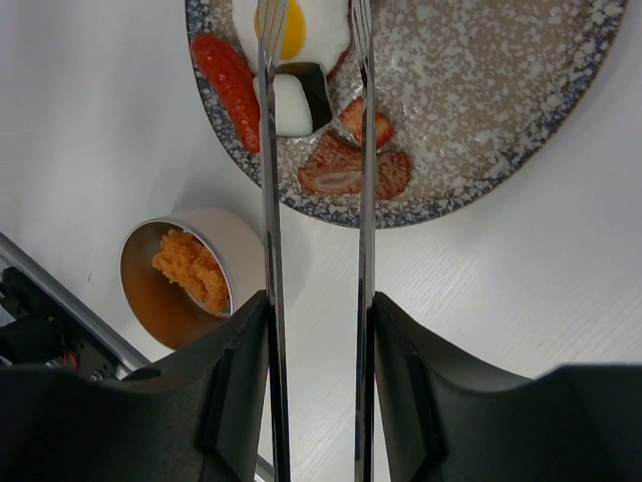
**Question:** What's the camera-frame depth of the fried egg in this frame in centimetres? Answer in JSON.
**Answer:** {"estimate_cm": 24.0}

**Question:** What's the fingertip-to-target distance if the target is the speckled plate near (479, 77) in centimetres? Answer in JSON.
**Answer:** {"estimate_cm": 17.6}

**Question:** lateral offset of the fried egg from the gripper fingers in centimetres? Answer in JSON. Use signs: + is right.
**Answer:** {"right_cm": -0.2}

